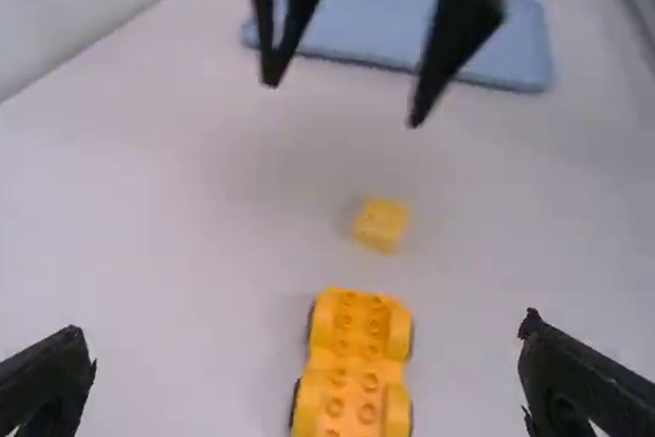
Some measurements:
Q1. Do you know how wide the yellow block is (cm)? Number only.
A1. 3.6

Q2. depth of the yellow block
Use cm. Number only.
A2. 31.7

